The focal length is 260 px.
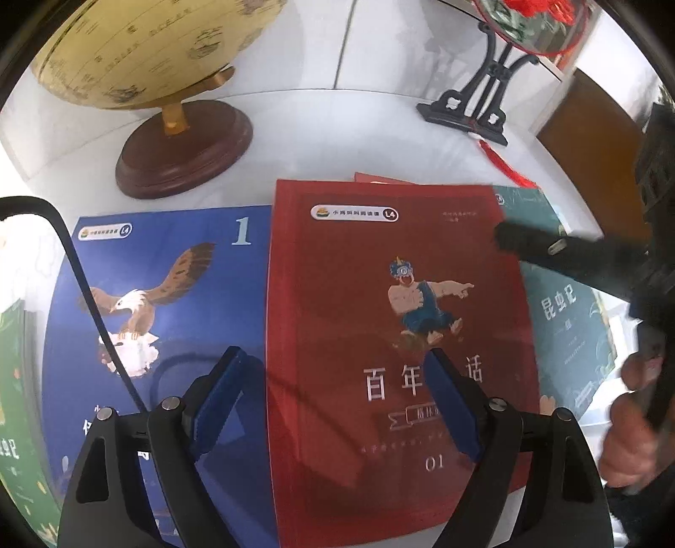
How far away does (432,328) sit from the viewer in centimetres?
13.5

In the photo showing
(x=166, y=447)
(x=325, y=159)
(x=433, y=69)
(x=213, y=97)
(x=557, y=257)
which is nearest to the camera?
(x=166, y=447)

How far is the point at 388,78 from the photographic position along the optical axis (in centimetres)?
27.2

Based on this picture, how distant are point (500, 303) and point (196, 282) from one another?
18.5 cm

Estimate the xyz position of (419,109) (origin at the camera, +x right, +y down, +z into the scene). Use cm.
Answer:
(11.3, -22.9, 27.8)

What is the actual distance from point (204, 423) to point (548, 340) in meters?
0.215

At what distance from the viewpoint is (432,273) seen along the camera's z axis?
0.148 meters

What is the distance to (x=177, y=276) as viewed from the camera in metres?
0.128

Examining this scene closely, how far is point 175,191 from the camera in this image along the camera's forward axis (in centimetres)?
16.2

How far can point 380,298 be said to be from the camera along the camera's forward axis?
0.139 m

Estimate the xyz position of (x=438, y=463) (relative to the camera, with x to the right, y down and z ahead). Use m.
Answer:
(0.054, 0.095, 0.104)

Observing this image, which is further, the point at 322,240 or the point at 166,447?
the point at 322,240

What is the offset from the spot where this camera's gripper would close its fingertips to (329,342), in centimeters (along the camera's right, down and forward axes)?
(-0.2, -0.5, -0.5)

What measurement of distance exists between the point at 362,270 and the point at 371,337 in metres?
0.038

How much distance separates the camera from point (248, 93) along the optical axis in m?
0.246

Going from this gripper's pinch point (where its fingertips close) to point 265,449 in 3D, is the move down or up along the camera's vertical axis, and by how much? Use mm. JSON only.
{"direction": "down", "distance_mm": 44}

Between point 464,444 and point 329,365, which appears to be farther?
point 329,365

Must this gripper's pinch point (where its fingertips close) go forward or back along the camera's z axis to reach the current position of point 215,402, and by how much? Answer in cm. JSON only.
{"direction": "back", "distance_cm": 5.0}

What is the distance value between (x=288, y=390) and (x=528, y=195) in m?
0.278

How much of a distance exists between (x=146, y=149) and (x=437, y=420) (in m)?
0.289

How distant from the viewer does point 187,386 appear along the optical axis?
10.6 cm

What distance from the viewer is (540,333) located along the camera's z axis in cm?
14.2

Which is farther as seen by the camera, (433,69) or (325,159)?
(433,69)

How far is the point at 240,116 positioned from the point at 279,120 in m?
0.041

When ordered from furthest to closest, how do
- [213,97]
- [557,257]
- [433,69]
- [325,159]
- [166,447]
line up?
[433,69] > [213,97] > [325,159] > [557,257] > [166,447]

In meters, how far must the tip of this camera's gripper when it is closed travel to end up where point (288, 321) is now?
0.027

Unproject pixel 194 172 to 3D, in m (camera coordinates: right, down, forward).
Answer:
(-0.106, -0.082, 0.164)
